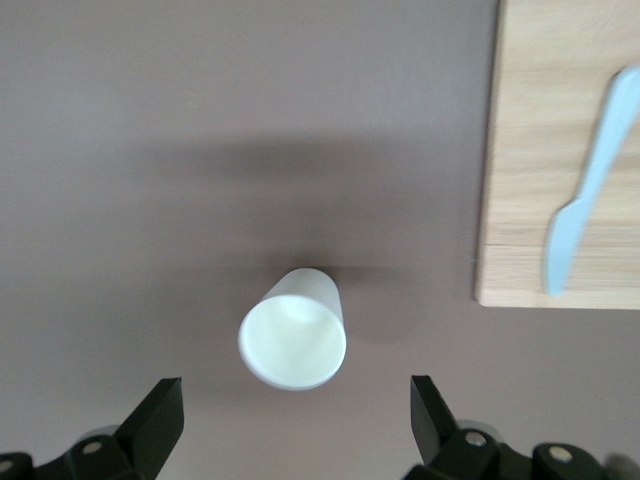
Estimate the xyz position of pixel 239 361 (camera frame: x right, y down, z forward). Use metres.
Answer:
(-0.082, 0.119, 0.382)

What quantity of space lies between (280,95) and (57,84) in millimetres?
191

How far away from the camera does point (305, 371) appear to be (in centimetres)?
29.8

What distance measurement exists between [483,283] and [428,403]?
221 mm

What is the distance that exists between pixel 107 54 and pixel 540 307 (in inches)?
16.26

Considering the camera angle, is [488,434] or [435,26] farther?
[435,26]

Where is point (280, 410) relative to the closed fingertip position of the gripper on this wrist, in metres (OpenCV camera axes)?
(-0.032, 0.113, 0.230)

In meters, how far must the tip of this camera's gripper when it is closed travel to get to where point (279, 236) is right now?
0.19

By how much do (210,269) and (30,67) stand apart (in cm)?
22.5

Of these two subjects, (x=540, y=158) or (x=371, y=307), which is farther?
(x=371, y=307)

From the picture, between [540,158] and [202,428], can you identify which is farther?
[202,428]

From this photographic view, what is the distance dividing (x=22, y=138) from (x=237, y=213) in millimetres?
203

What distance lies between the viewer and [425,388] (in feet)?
0.44

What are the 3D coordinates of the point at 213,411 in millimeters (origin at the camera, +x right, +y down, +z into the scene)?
(-114, 178, 403)

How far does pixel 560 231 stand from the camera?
0.30m

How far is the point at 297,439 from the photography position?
0.40 m

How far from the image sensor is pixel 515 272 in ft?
1.03

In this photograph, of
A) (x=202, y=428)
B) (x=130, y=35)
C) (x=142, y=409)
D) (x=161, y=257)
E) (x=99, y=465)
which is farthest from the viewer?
(x=202, y=428)

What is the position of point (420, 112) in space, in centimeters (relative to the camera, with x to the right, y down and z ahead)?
(7.6, -10.0, 30.0)

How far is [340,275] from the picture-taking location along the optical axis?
345 mm

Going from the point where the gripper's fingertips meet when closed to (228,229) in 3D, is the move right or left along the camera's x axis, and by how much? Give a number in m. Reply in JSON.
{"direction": "left", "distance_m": 0.072}

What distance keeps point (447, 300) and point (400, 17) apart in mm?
231

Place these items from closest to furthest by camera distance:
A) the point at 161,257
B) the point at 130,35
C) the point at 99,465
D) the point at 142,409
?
1. the point at 99,465
2. the point at 142,409
3. the point at 130,35
4. the point at 161,257

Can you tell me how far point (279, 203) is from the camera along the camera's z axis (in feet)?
1.09

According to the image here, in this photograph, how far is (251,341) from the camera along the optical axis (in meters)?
0.29

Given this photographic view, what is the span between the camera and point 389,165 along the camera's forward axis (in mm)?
314

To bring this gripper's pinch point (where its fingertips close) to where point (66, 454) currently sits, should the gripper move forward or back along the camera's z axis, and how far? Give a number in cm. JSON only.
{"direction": "back", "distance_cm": 6.3}
